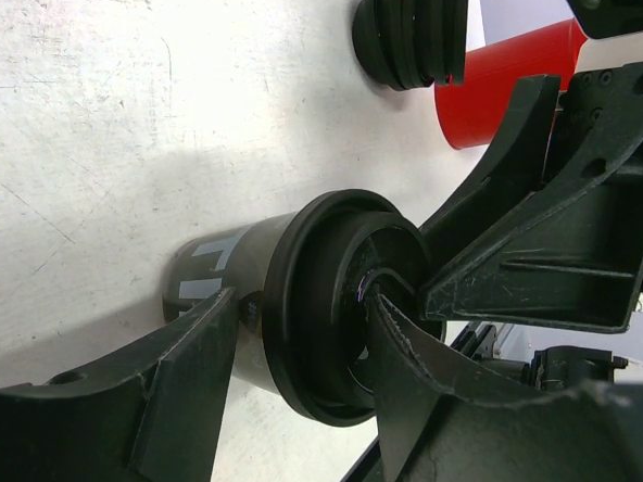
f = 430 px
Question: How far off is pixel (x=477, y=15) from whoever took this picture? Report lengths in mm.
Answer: 613 mm

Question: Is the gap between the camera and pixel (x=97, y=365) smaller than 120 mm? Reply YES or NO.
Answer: YES

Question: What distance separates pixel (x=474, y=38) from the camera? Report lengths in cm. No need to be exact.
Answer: 59 cm

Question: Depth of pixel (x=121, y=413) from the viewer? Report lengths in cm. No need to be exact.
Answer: 6 cm

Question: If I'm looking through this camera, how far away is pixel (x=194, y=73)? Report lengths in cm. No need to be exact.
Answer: 22 cm

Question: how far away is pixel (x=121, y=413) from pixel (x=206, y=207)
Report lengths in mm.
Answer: 172 mm

